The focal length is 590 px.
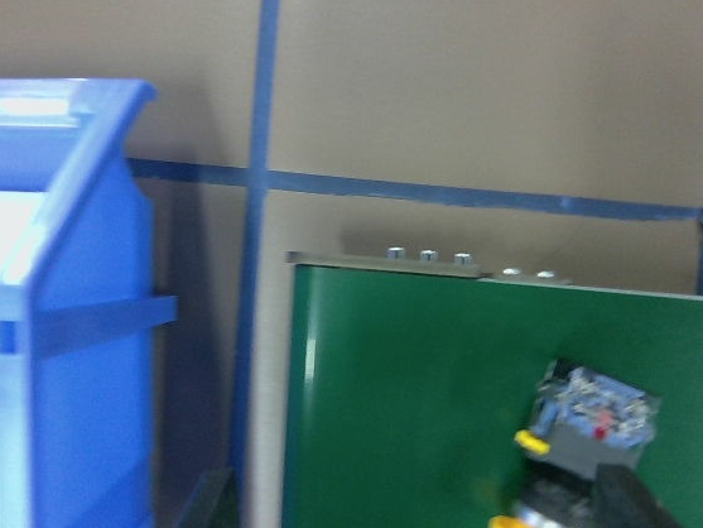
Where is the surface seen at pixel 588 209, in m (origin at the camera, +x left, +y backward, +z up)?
(-0.128, -0.314, 0.030)

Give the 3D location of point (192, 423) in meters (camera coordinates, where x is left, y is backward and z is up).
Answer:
(0.087, -0.322, -0.087)

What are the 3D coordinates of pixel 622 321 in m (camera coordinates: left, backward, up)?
(-0.115, -0.245, -0.024)

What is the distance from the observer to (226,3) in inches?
12.74

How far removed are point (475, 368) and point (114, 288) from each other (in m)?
0.164

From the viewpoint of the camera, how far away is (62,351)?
210 mm

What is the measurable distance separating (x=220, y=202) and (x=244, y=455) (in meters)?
0.139

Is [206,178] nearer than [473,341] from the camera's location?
No

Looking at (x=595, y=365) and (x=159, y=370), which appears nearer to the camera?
(x=595, y=365)

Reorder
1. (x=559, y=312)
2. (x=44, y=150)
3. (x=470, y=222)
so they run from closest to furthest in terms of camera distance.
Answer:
(x=559, y=312)
(x=44, y=150)
(x=470, y=222)

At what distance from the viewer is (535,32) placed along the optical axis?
31.6 cm

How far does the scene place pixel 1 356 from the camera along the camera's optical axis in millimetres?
184

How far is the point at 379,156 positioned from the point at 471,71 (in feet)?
0.222

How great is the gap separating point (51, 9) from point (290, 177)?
0.162 meters

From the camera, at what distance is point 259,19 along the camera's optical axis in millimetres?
323

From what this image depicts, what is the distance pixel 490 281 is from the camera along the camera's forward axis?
9.69 inches

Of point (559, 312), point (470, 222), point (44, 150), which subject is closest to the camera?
point (559, 312)

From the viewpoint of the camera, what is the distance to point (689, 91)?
1.025 feet

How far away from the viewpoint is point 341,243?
0.319 metres

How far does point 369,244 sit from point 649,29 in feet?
0.626

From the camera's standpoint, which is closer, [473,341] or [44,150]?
[473,341]

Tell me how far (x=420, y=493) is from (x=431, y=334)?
0.221ft

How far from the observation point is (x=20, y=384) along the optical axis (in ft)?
0.608
